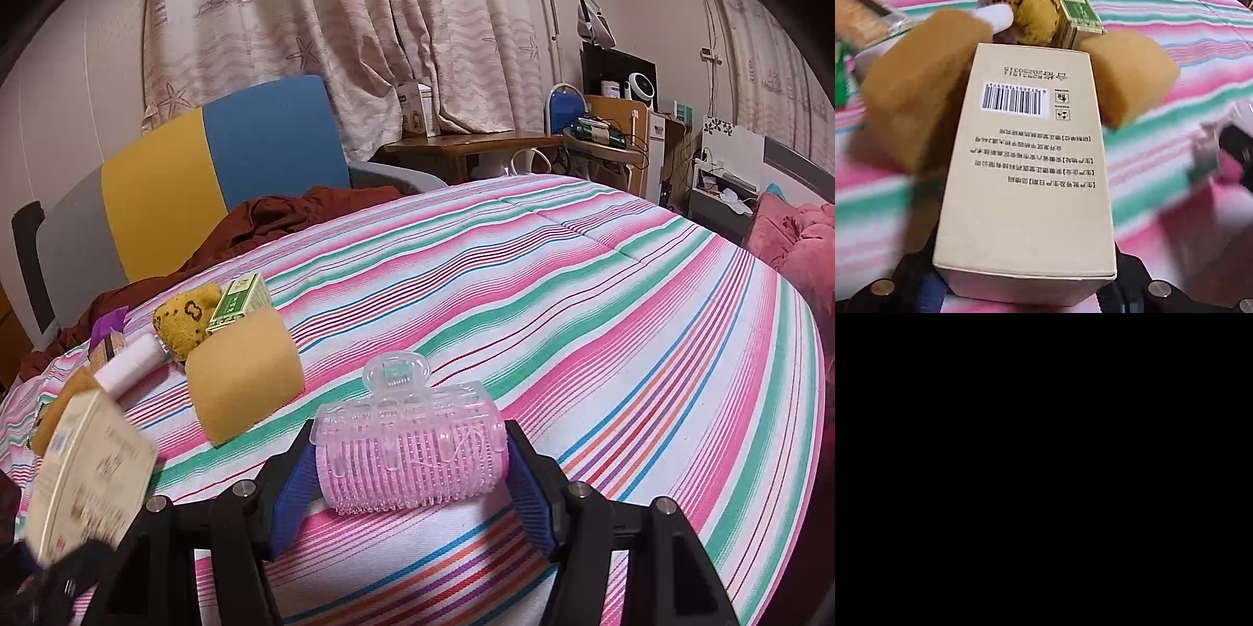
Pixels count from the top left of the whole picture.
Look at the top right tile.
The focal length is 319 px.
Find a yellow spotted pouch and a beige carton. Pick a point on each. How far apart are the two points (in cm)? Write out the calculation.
Yellow spotted pouch: pixel (1032, 9), depth ≈ 21.0 cm
Beige carton: pixel (1026, 163), depth ≈ 10.0 cm
Gap across the image ≈ 10.0 cm
Depth gap = 21.0 − 10.0 = 11.0 cm
Distance = √(gap across the image² + depth gap²) = √(10.0² + 11.0²) = 14.9 cm
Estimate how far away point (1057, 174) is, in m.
0.099
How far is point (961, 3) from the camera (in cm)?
27.5
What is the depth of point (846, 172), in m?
0.144
